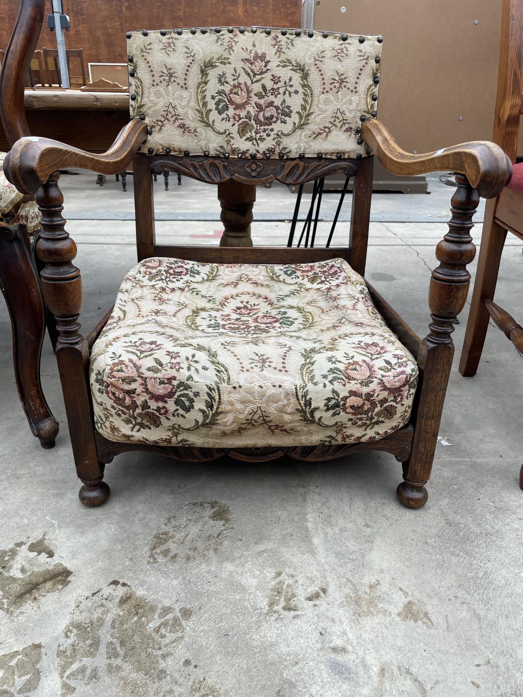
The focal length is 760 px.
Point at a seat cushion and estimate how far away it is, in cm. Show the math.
Pixel: (247, 358)
Endpoints: (93, 353), (414, 364)
Span in the image = sqrt((414 - 93)**2 + (364 - 353)**2) = 321 px
Actual span ~ 52.5 cm
Depth = focal length * actual span / span in the image = 760 * 52.5 / 321 = 124.3 cm
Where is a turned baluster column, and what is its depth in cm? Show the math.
Pixel: (438, 341)
Endpoints: (410, 506), (466, 180)
Span in the image = sqrt((466 - 410)**2 + (506 - 180)**2) = 331 px
Actual span ~ 53.6 cm
Depth = focal length * actual span / span in the image = 760 * 53.6 / 331 = 123.1 cm
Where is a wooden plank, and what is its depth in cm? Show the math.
Pixel: (252, 253)
Endpoints: (143, 258), (350, 256)
Span in the image = sqrt((350 - 143)**2 + (258 - 256)**2) = 207 px
Actual span ~ 45.9 cm
Depth = focal length * actual span / span in the image = 760 * 45.9 / 207 = 168.5 cm
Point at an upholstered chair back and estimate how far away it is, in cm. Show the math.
Pixel: (252, 92)
Endpoints: (131, 88), (376, 94)
Span in the image = sqrt((376 - 131)**2 + (94 - 88)**2) = 245 px
Actual span ~ 49.7 cm
Depth = focal length * actual span / span in the image = 760 * 49.7 / 245 = 154.2 cm
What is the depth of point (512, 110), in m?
1.591
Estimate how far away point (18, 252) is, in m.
1.398
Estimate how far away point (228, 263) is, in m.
1.672
